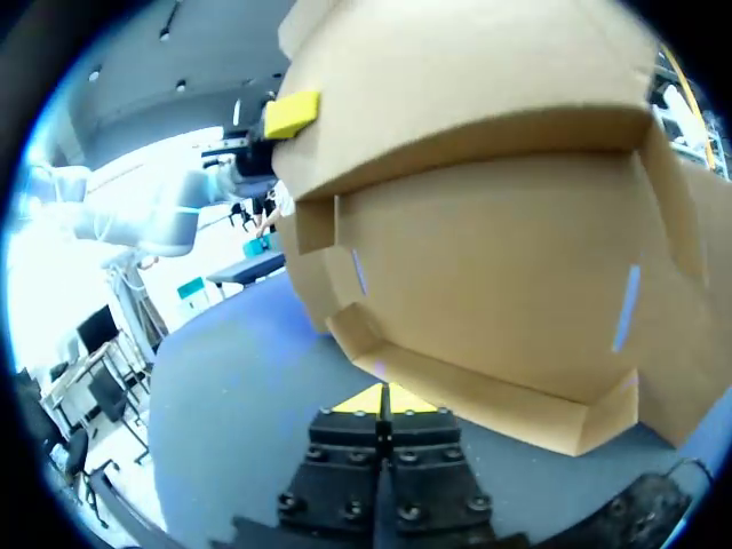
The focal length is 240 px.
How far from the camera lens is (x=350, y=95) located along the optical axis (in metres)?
0.08

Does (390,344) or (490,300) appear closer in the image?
(490,300)

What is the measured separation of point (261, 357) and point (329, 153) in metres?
0.24

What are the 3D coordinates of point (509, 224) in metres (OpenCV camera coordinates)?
(0.059, -0.032, 0.097)

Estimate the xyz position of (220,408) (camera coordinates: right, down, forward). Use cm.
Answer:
(-15.5, 11.0, 17.1)

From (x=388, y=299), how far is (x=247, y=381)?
170 millimetres

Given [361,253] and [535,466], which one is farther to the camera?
[361,253]

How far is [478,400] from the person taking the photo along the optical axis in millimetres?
134

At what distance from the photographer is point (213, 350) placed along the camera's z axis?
0.29m

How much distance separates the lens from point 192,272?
2.16 m

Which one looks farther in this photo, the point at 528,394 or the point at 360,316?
the point at 360,316

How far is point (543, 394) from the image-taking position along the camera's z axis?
11.9 cm

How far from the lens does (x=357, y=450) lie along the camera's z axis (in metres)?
0.07

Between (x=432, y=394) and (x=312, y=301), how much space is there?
0.15 metres

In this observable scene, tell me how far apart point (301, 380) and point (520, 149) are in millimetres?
226

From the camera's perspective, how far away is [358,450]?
0.07 m

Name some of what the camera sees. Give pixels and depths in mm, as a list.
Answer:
- box (492,229): 105 mm

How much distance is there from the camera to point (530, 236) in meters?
0.09
